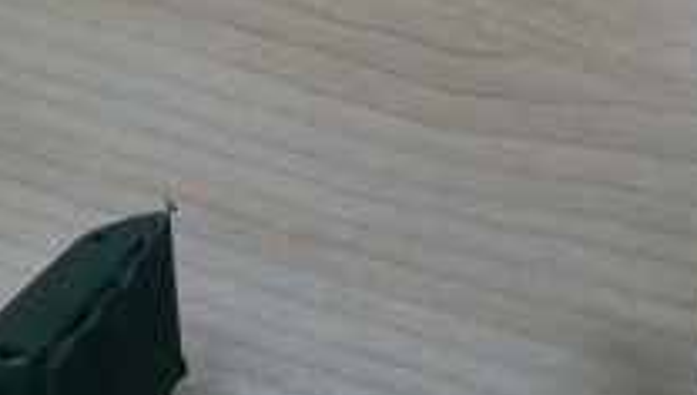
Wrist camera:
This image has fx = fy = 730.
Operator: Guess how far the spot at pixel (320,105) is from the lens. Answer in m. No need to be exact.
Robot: 0.14
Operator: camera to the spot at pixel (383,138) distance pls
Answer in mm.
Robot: 133
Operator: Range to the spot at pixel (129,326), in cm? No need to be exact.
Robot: 8
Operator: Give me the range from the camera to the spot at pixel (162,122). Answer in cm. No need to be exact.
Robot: 13
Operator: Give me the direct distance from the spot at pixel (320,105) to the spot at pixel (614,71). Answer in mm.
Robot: 60
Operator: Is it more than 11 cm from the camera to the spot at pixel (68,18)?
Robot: yes
